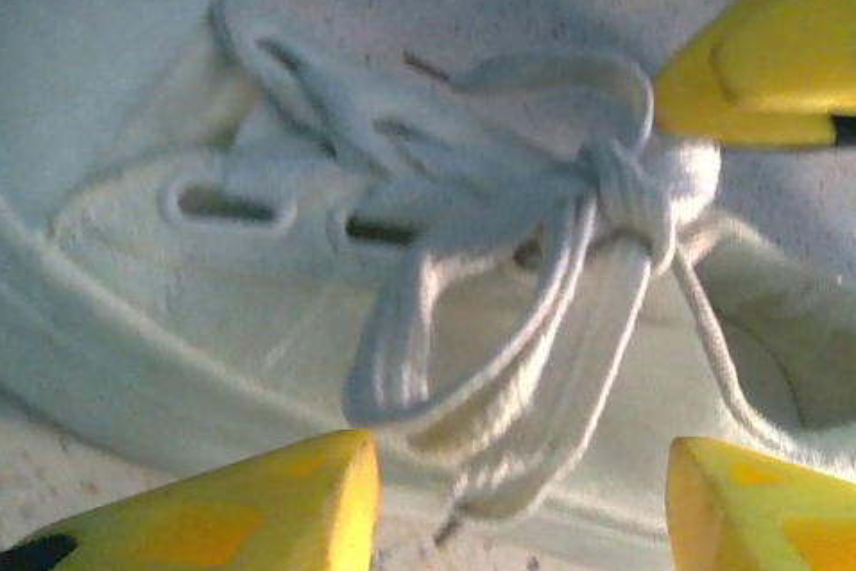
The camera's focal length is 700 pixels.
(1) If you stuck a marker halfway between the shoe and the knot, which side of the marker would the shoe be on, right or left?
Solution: left
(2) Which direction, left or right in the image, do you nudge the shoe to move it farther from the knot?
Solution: left
